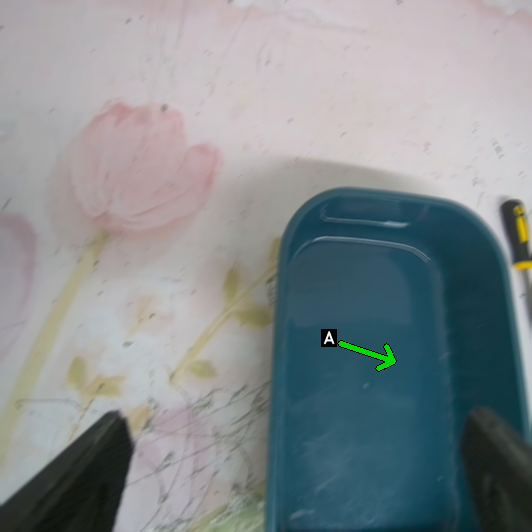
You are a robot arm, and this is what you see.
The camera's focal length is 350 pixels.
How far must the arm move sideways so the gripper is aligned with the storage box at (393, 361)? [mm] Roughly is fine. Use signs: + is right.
77
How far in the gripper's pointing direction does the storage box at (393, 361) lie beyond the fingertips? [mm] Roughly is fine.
144
